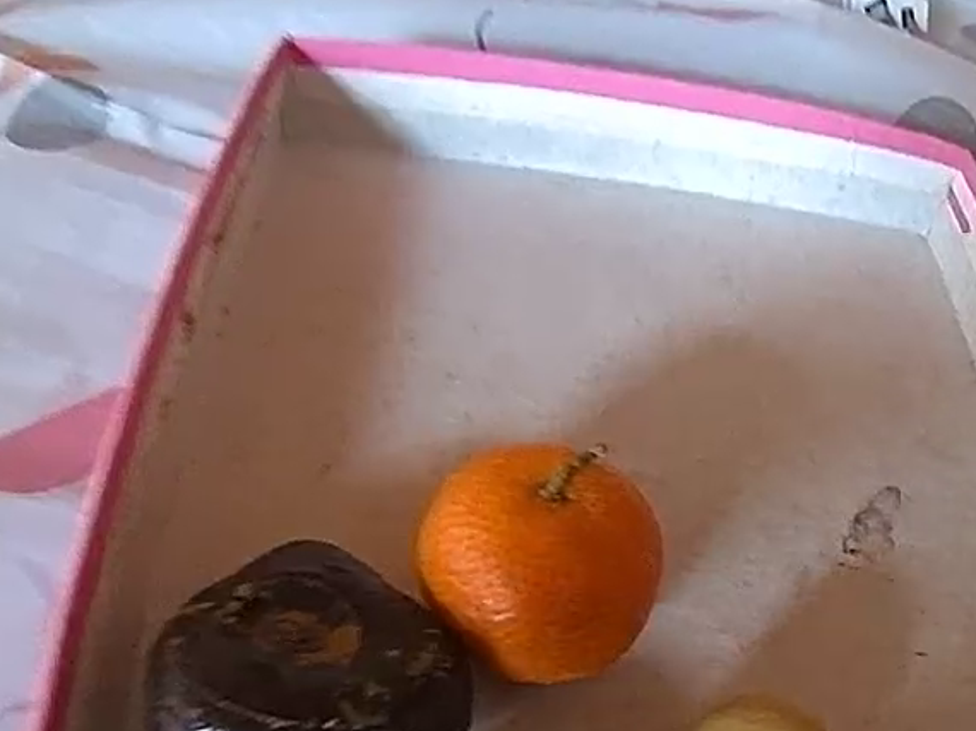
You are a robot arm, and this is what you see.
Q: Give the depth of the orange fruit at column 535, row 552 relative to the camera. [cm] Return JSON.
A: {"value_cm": 15.4}
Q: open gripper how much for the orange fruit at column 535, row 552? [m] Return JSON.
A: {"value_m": 0.038}
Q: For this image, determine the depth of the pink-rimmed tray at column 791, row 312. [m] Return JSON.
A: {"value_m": 0.253}
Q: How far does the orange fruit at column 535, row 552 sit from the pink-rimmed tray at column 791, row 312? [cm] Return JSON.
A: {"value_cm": 12.3}
